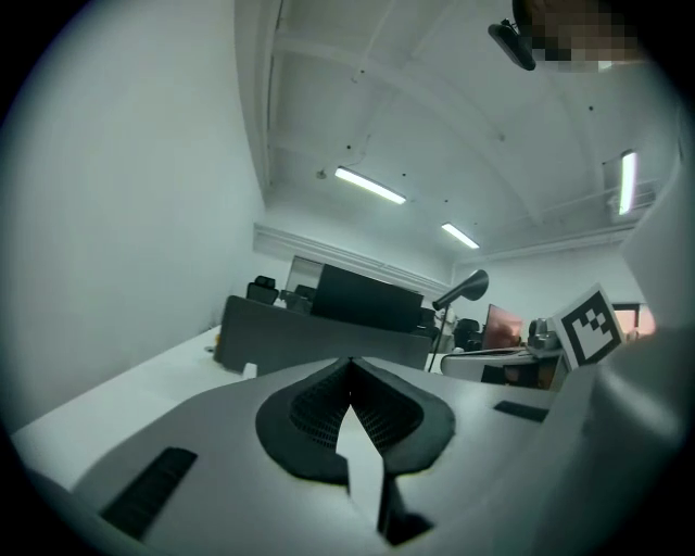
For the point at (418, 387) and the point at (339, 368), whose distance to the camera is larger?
The point at (339, 368).
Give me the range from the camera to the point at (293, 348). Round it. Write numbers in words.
Fifty centimetres.
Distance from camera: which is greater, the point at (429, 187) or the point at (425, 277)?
The point at (425, 277).
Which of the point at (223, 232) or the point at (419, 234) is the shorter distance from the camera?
The point at (223, 232).
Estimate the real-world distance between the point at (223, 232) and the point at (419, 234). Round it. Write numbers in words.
Four hundred thirty-five centimetres.
